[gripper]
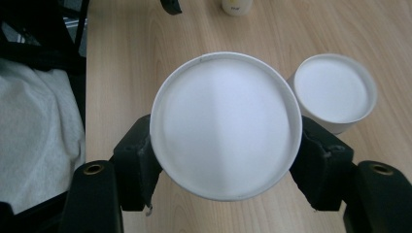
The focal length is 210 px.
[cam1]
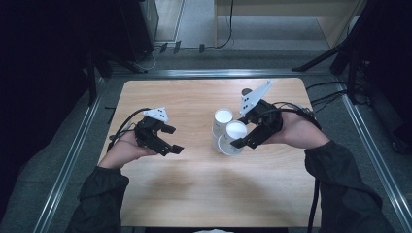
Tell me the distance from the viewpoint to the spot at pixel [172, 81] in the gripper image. approximately 8.2 cm
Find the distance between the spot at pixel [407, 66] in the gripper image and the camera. approximately 33.6 cm
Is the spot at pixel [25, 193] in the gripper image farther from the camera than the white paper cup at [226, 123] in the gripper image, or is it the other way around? the spot at pixel [25, 193] in the gripper image
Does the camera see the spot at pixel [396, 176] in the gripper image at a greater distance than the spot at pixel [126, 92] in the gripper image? no
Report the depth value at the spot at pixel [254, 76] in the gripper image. approximately 8.2 cm
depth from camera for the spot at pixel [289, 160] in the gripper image approximately 7.3 cm
